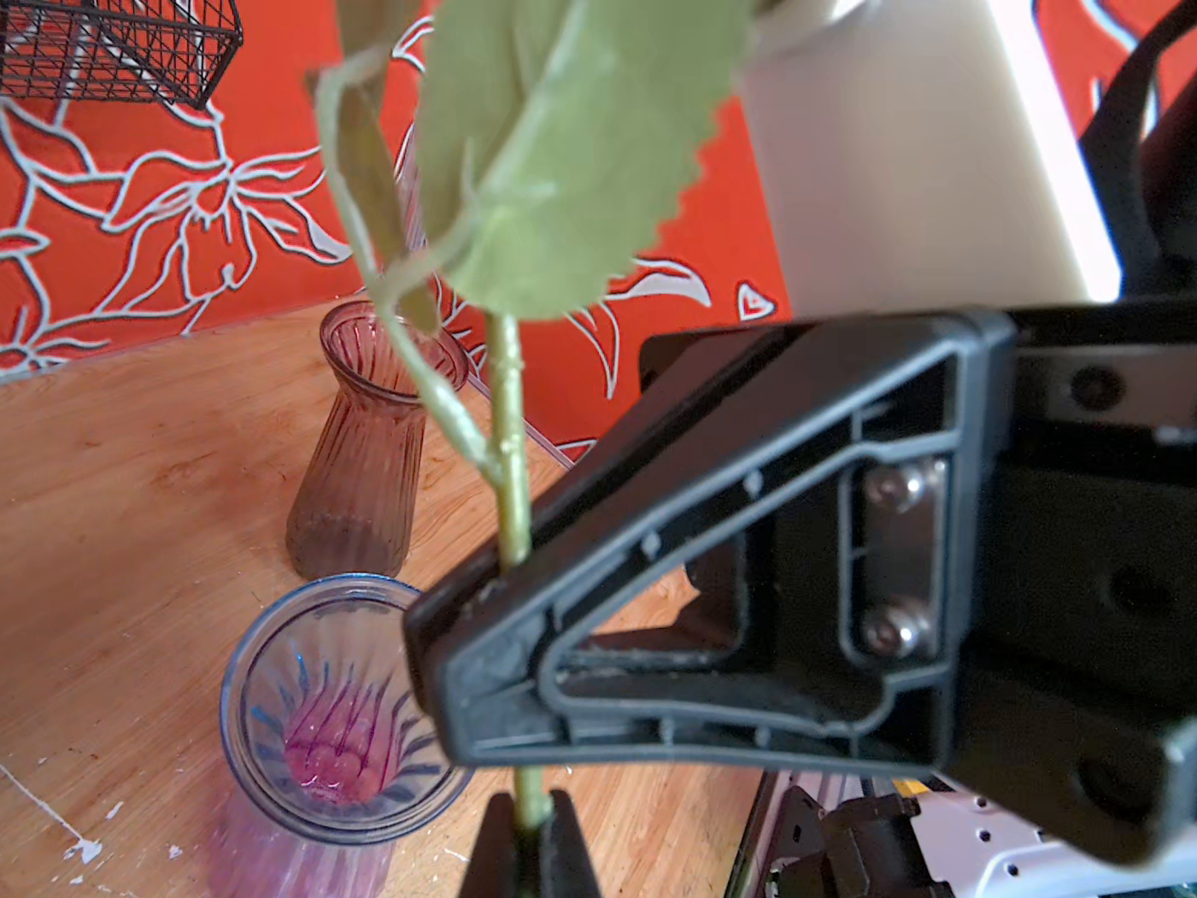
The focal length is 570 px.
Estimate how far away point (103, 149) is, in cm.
47.6
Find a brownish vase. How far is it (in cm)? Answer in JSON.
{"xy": [368, 452], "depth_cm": 41.3}
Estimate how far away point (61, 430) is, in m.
0.49
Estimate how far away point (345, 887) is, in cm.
29.3
